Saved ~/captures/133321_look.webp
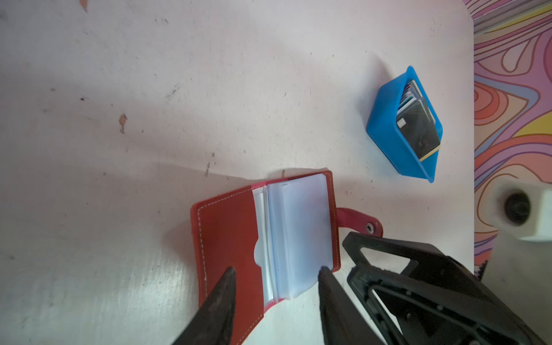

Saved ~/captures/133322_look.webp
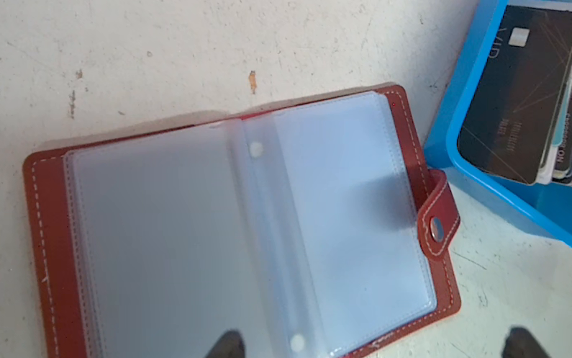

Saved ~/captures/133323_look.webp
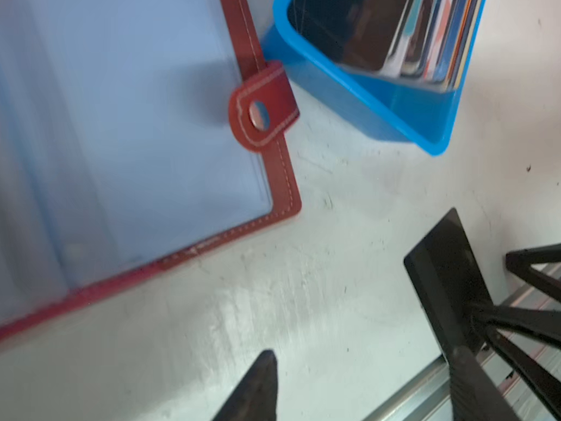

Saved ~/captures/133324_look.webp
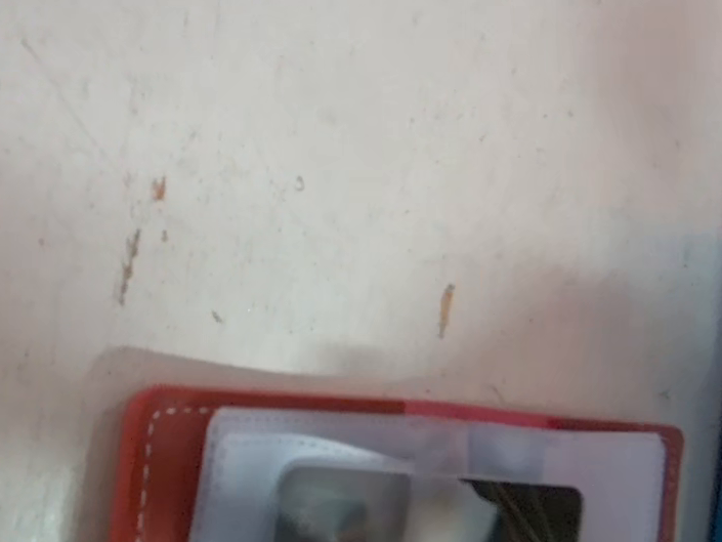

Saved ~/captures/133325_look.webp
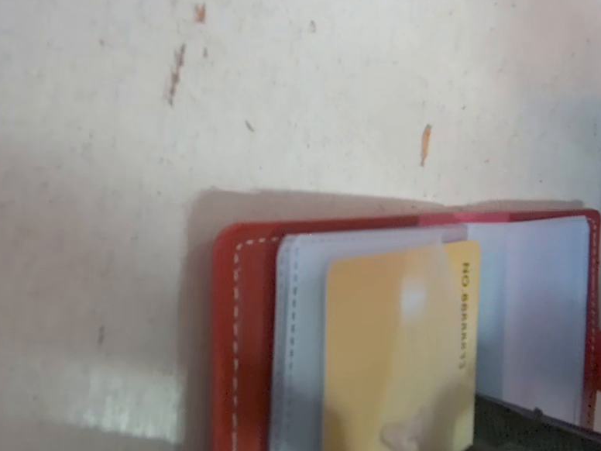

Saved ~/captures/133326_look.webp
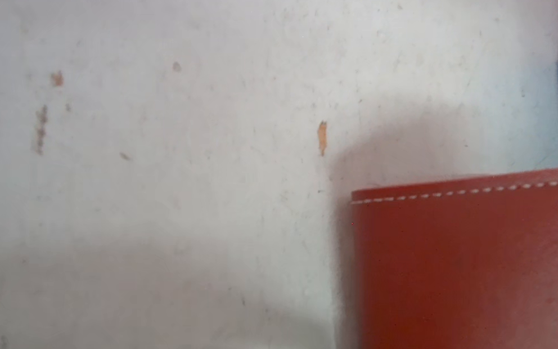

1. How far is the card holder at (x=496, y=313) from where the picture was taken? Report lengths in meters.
0.084
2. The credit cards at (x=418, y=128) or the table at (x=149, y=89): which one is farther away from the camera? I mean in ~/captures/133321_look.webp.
credit cards
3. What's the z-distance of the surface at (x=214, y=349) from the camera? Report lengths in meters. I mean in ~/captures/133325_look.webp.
0.093
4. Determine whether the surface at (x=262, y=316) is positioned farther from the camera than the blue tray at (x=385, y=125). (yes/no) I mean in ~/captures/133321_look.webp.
no
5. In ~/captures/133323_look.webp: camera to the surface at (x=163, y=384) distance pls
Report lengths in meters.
0.151
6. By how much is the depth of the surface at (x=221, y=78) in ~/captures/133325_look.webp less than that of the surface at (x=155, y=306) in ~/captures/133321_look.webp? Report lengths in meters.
0.032
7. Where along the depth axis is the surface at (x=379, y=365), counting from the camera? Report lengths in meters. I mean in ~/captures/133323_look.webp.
0.192
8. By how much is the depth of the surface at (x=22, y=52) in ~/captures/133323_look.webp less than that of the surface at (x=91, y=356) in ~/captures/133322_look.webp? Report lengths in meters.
0.070
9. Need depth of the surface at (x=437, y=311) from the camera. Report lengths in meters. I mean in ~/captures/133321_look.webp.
0.111
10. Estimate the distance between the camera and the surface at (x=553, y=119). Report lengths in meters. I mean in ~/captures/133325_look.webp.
0.172
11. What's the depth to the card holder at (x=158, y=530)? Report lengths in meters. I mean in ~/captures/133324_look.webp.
0.092
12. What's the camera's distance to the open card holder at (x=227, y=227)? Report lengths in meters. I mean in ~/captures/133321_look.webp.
0.137
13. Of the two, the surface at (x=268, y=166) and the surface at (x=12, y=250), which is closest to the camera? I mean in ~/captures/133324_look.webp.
surface at (x=12, y=250)
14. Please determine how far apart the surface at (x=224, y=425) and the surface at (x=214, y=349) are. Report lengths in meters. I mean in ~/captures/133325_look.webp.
0.012
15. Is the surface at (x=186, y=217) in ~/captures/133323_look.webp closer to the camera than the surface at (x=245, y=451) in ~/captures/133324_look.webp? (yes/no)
no
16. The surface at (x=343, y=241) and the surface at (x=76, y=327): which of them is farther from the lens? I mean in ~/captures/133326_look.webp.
surface at (x=343, y=241)
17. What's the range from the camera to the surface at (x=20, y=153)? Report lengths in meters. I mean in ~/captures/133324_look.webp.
0.080
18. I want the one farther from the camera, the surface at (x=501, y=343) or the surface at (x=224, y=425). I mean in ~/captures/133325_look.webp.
surface at (x=501, y=343)
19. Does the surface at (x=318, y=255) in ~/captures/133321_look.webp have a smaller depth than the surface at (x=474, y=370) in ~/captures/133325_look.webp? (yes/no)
no
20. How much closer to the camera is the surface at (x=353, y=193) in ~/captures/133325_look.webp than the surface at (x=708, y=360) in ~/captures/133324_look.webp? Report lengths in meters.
0.106
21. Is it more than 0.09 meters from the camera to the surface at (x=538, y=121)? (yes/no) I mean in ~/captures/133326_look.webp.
yes
